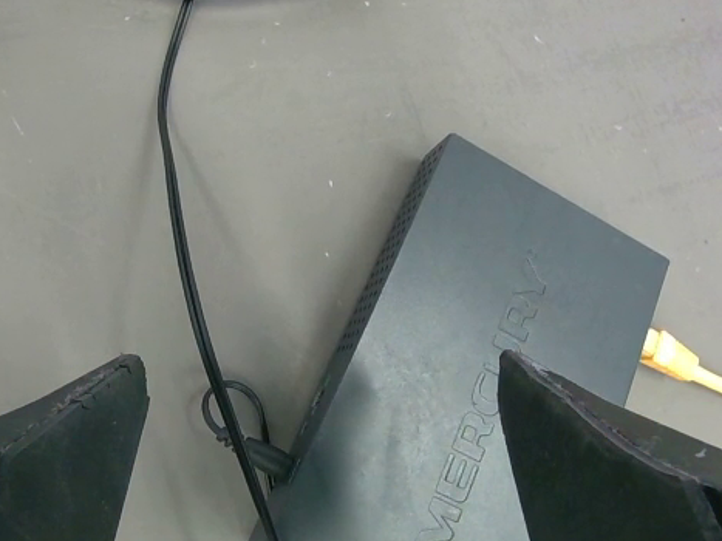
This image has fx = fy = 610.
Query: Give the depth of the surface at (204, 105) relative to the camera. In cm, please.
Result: ~22.3 centimetres
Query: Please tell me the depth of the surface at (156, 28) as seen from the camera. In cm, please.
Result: ~22.3 centimetres
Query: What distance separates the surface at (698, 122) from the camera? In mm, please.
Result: ~288 millimetres
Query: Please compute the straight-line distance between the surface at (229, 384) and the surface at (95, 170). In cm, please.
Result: ~8.8 centimetres
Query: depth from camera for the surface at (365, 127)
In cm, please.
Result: ~24.0 centimetres
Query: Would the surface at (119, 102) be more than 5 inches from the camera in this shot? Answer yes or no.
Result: yes
